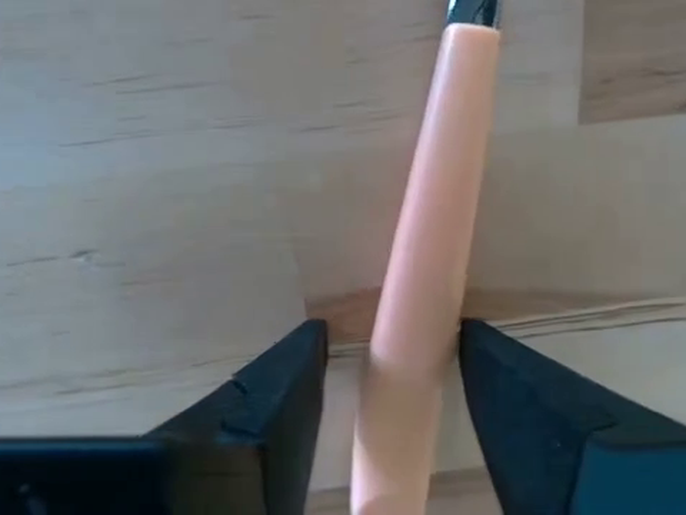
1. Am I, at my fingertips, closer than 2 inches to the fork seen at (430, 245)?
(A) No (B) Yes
B
